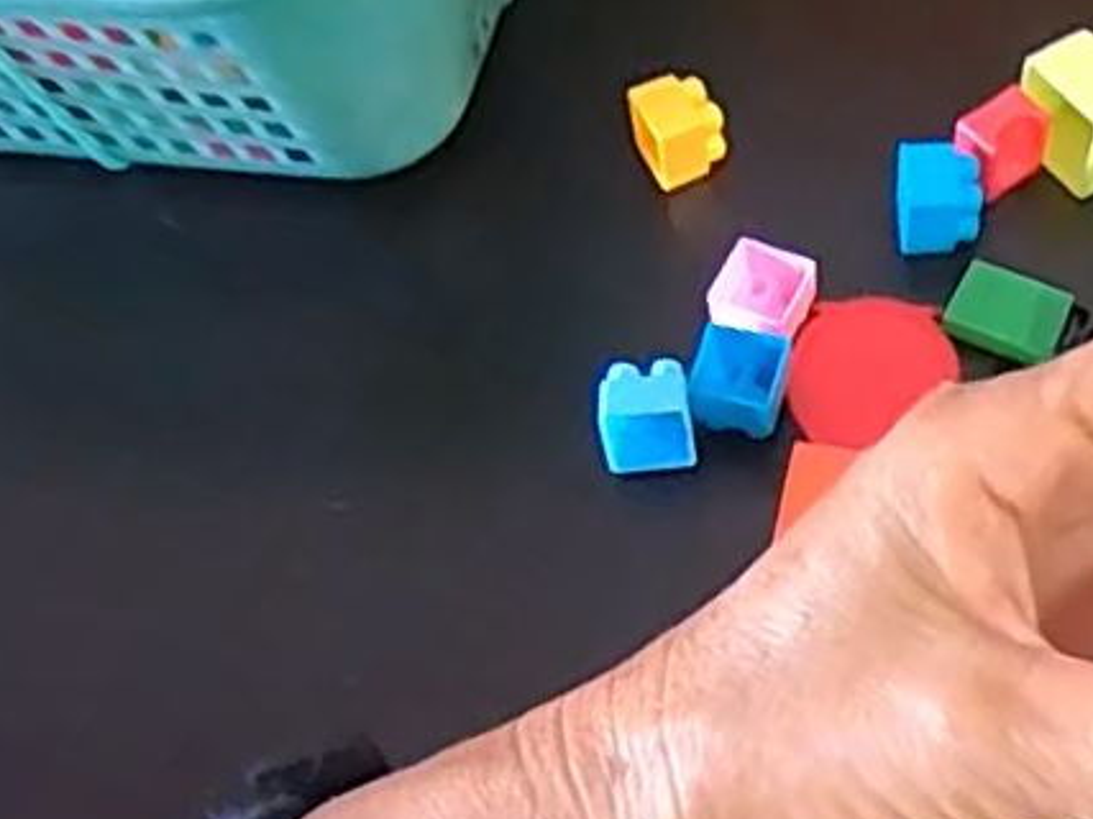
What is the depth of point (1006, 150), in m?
0.35
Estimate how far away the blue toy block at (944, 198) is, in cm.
35.4
